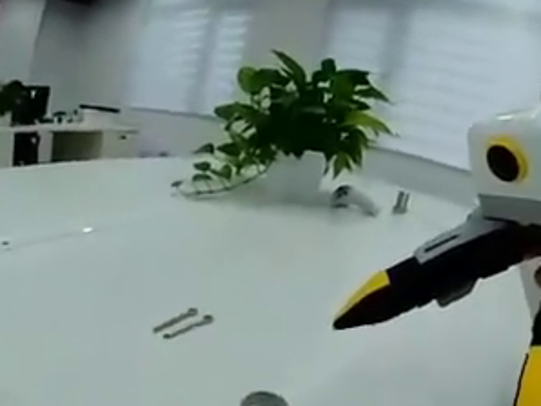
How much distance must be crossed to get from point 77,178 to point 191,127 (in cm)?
280.4

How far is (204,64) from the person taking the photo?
344.8cm

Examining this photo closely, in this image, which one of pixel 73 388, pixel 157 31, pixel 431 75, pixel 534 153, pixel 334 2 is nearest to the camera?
pixel 534 153

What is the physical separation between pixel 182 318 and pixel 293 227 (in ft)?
1.27

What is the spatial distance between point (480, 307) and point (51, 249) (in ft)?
1.84

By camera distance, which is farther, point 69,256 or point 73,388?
point 69,256

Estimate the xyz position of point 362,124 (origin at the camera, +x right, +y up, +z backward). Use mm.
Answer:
(204, 185, -852)

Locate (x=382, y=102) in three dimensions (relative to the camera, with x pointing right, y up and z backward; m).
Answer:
(0.748, 0.718, -2.533)

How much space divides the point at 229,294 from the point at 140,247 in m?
0.15

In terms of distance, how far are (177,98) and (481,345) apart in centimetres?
369.6

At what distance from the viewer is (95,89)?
14.703ft

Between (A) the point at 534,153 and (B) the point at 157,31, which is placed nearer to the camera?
(A) the point at 534,153

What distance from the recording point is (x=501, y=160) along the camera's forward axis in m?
0.18

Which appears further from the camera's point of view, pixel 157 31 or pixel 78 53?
pixel 78 53

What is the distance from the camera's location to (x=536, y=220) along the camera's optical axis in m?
0.18

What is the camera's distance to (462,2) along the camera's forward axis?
2.17m

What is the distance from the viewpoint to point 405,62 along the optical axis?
95.33 inches

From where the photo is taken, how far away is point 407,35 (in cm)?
240.1

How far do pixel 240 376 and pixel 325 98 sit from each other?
757 mm

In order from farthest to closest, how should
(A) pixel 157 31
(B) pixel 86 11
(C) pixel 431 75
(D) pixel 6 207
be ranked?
(B) pixel 86 11 → (A) pixel 157 31 → (C) pixel 431 75 → (D) pixel 6 207

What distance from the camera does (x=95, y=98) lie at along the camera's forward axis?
4.47m

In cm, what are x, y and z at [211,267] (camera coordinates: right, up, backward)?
(-6.9, -7.3, -44.0)

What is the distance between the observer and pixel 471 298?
48.7cm
